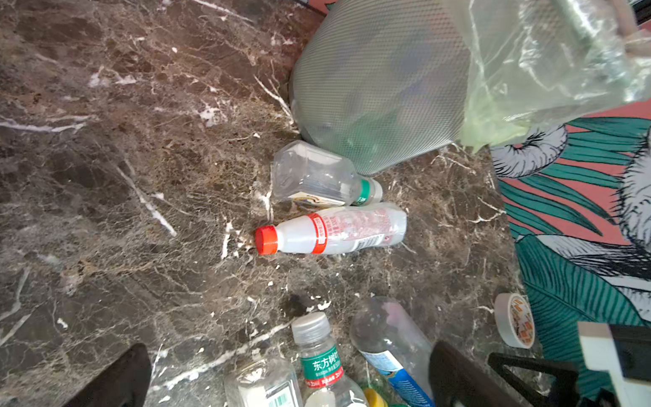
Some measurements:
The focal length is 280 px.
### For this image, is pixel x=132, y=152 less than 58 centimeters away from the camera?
Yes

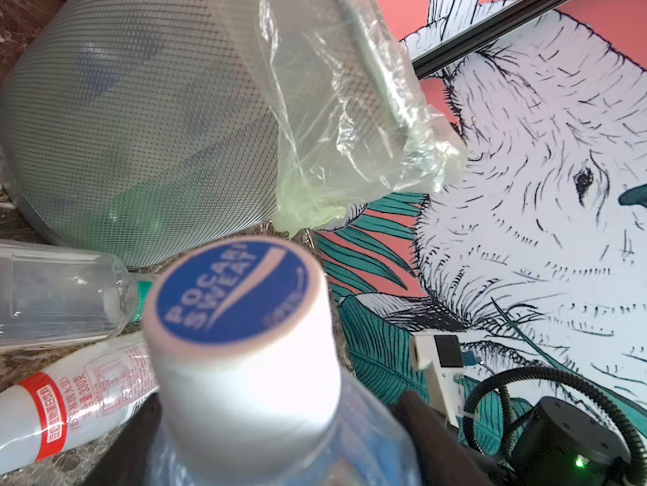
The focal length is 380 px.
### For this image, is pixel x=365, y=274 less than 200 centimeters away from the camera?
Yes

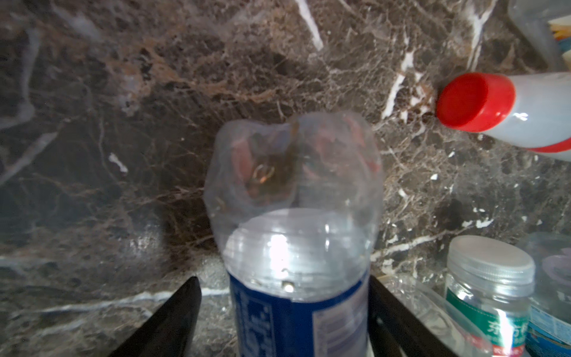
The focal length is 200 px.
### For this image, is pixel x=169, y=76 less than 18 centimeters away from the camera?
Yes

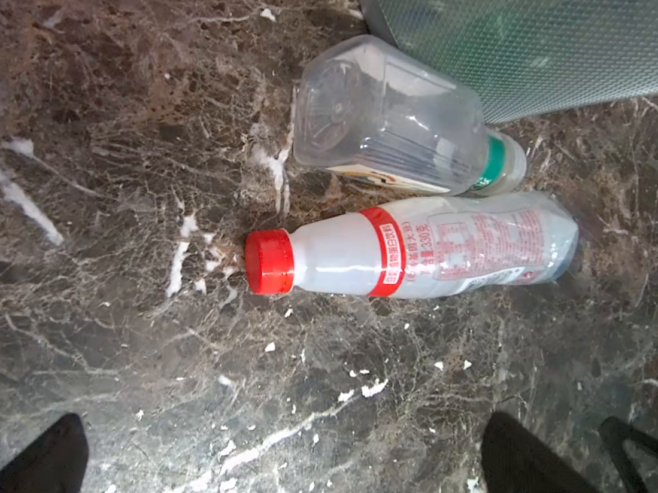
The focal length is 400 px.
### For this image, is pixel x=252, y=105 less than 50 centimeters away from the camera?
Yes

